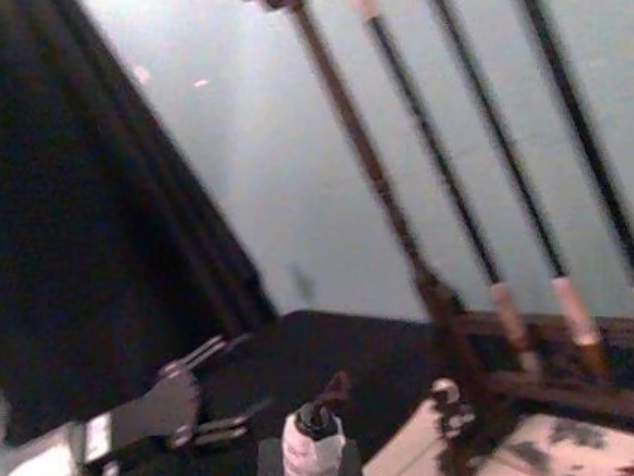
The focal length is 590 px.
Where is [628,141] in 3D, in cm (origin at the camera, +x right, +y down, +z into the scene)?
(18.9, -5.9, 37.1)

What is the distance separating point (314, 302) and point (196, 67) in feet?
1.24

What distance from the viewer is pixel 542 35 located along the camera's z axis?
0.23 metres

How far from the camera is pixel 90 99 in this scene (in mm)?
961

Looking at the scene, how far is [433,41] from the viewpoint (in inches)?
17.61

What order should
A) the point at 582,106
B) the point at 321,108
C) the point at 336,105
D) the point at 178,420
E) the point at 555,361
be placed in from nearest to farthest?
the point at 582,106, the point at 555,361, the point at 336,105, the point at 178,420, the point at 321,108

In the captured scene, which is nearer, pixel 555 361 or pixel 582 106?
pixel 582 106

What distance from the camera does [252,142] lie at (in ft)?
2.52

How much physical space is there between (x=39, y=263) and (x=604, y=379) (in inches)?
33.18

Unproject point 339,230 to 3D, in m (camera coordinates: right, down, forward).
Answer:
(0.026, -0.008, 0.718)

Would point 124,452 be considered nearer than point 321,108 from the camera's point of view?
Yes

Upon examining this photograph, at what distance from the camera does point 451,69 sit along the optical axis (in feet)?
1.47

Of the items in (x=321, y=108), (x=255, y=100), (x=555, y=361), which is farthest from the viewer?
(x=255, y=100)

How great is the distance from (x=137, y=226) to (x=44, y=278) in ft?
0.57

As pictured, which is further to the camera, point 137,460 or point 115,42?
point 115,42

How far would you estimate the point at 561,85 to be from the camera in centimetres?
23.8

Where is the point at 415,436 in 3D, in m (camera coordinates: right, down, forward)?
(0.079, 0.161, 0.471)

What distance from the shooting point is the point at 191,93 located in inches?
32.73

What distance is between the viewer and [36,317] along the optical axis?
2.947 feet

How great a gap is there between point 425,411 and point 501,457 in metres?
0.10

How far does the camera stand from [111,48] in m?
0.97

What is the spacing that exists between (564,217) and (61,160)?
789 millimetres

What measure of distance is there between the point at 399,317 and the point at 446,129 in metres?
0.29
